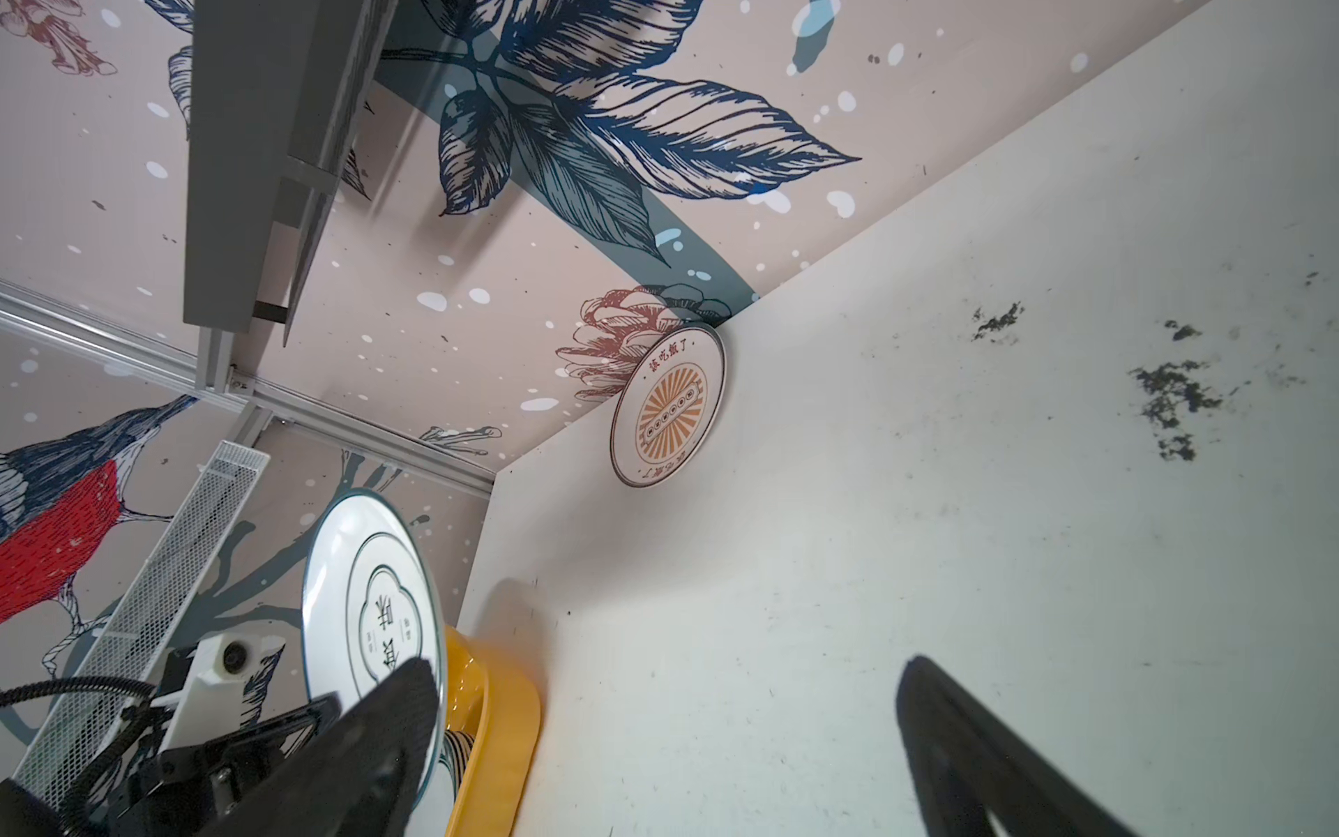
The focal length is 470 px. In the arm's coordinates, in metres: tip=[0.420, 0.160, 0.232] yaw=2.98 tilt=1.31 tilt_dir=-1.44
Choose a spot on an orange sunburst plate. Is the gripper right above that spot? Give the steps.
Orange sunburst plate: pixel (668, 405)
Where the gripper would land: (1025, 765)
Gap right in the picture ≈ -0.201 m
Gap up in the picture ≈ 0.318 m
Picture right, in the arm's axes = (cos(yaw), sin(yaw)) = (cos(2.98), sin(2.98)) = (-0.987, 0.161)
Picture up, in the arm's axes = (-sin(yaw), cos(yaw)) = (-0.161, -0.987)
Move = gap right × picture right + gap up × picture up = -0.201 × (-0.987, 0.161) + 0.318 × (-0.161, -0.987) = (0.147, -0.346) m
Goal = tip + move = (0.420, 0.160) + (0.147, -0.346) = (0.567, -0.186) m
Distance to move = √(0.147² + (-0.346)²) = 0.376 m
Lined up (within 0.02 m)? 0.376 ≥ 0.02, so no
